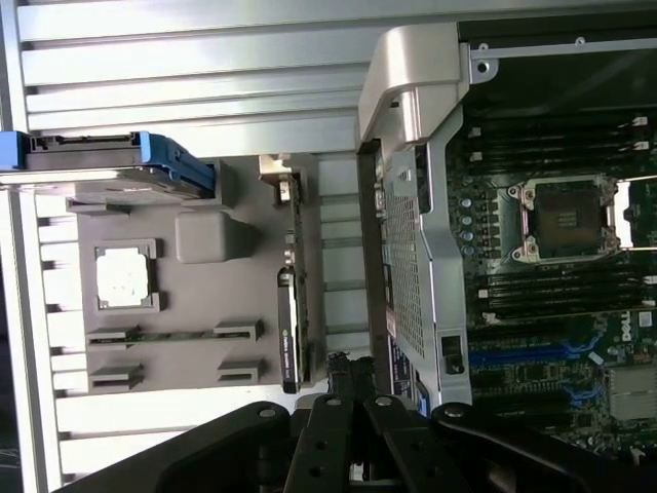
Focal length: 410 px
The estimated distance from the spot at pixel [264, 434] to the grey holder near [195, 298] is 29.2 cm.
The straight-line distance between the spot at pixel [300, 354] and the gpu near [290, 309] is 3.4 cm.
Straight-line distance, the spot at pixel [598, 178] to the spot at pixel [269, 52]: 31.5 cm.
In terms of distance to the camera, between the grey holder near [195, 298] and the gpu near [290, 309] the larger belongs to the grey holder.
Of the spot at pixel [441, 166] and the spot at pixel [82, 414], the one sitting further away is the spot at pixel [82, 414].
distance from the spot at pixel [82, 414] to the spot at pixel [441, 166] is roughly 38.8 cm
